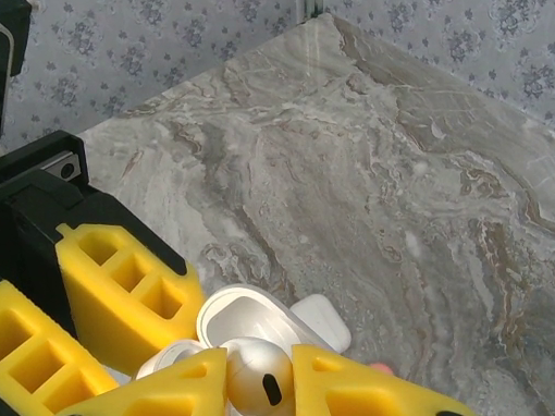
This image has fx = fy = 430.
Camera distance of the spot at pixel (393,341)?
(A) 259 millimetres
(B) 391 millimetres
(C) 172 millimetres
B
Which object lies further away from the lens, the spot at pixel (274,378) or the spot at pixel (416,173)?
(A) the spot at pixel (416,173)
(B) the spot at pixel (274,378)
A
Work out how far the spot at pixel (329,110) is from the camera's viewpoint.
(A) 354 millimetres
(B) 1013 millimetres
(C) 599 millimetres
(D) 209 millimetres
C
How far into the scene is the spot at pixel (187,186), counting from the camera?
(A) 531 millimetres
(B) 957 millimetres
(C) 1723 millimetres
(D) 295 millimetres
A
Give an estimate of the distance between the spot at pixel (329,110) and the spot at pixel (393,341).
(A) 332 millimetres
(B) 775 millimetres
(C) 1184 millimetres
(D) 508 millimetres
A
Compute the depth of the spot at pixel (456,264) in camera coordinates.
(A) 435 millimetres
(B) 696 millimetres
A
